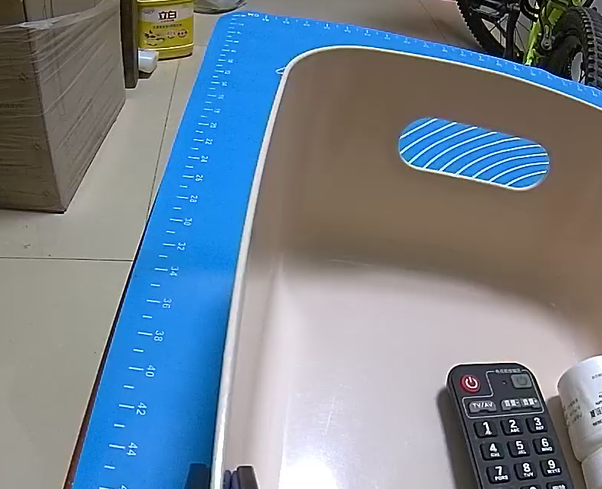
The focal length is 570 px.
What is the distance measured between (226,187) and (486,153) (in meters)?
0.201

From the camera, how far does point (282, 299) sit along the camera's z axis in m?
0.273

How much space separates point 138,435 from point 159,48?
1.265 m

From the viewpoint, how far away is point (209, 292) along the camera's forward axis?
28.9 centimetres

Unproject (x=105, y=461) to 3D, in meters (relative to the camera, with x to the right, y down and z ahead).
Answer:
(-0.082, 0.091, 0.217)

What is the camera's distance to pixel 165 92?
1249 millimetres

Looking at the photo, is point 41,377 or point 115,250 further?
point 115,250

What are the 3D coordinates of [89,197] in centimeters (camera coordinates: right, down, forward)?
(-37.7, -9.3, 97.3)

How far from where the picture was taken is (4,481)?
596 millimetres

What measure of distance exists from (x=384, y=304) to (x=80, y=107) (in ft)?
2.687

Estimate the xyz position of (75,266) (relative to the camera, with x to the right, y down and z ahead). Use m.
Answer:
(-0.360, 0.028, 0.858)

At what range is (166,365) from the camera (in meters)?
0.256

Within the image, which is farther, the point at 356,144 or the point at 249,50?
the point at 249,50

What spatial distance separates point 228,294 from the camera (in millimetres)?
289

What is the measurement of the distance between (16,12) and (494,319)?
0.716 metres

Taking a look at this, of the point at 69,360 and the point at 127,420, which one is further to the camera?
the point at 69,360

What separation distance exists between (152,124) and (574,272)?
100.7 cm

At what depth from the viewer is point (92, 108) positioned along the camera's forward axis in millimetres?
988

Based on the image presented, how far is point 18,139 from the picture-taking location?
32.46 inches

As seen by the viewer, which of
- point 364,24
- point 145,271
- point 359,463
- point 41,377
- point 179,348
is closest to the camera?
point 359,463

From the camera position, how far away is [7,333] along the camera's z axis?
75.2cm

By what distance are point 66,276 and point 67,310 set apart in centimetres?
6.9

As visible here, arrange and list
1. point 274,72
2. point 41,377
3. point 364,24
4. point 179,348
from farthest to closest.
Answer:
point 364,24 > point 41,377 > point 274,72 > point 179,348
